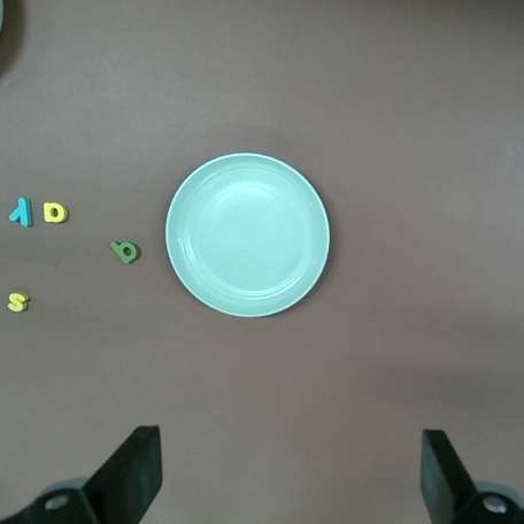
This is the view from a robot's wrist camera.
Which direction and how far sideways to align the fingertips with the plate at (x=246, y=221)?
8.3 cm left
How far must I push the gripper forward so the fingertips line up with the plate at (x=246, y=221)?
40.6 cm
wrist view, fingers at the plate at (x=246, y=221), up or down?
Up
